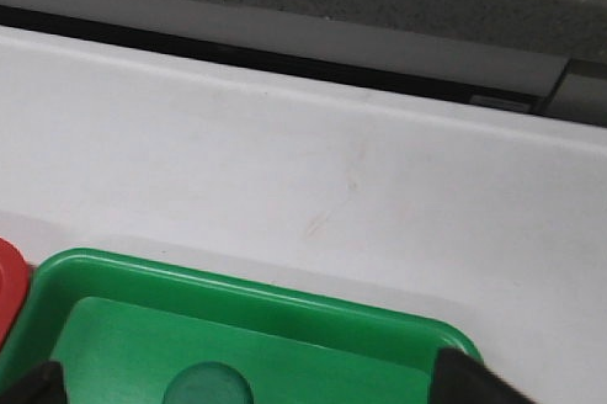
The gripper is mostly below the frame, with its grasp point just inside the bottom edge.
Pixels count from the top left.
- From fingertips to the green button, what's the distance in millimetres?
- It's 132 mm.
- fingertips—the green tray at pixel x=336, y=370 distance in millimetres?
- Around 217 mm, I'd say.
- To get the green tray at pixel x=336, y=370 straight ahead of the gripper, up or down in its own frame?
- Move down.
